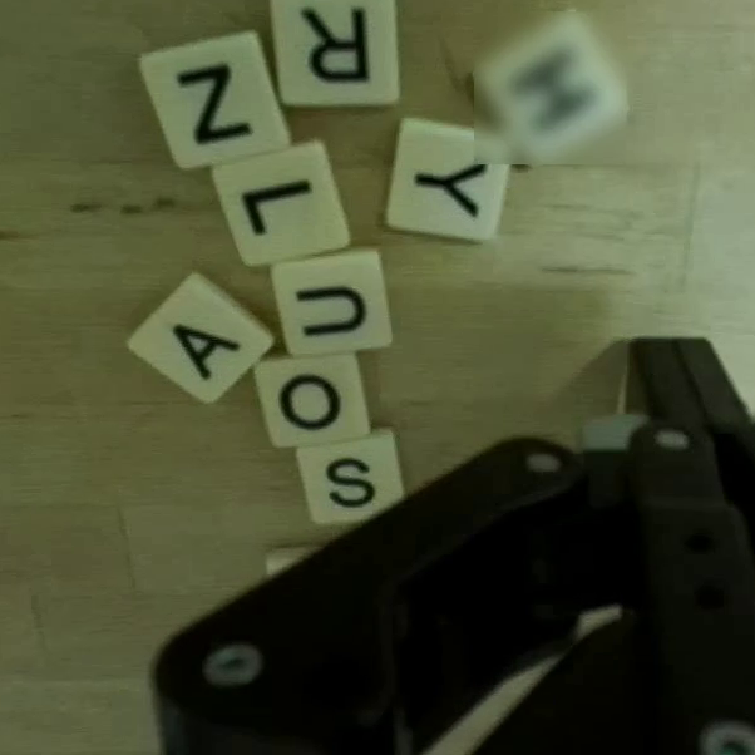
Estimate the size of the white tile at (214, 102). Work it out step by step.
Physical span ≈ 1.8 cm
Endpoints: (200, 42), (229, 160)
Span in pixels = √((229 − 200)² + (160 − 42)²) = 122 px
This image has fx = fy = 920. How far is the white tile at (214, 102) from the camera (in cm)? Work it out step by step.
Distance from the camera = focal length × physical span / span in pixels = 920 × 1.8 / 122 = 13.6 cm
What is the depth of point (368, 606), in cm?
9.3
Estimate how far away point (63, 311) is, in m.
0.16
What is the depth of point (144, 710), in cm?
7.8
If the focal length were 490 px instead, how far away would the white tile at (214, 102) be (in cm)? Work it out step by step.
Distance from the camera = focal length × physical span / span in pixels = 490 × 1.8 / 122 = 7.2 cm
